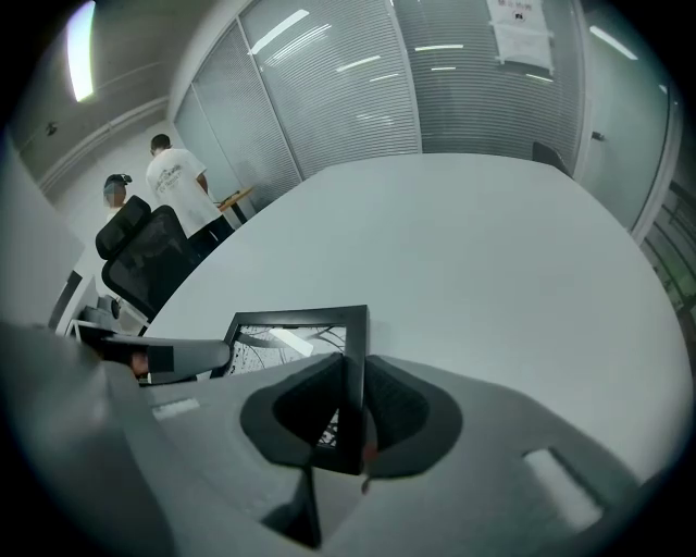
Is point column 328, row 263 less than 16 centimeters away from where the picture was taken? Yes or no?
no
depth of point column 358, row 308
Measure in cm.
13.2 centimeters
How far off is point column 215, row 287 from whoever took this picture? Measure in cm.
26.2 centimeters
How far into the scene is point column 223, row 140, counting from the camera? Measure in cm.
141.5 centimeters
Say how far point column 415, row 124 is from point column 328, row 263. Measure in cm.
119.3 centimeters
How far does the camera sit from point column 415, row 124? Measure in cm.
80.8 centimeters
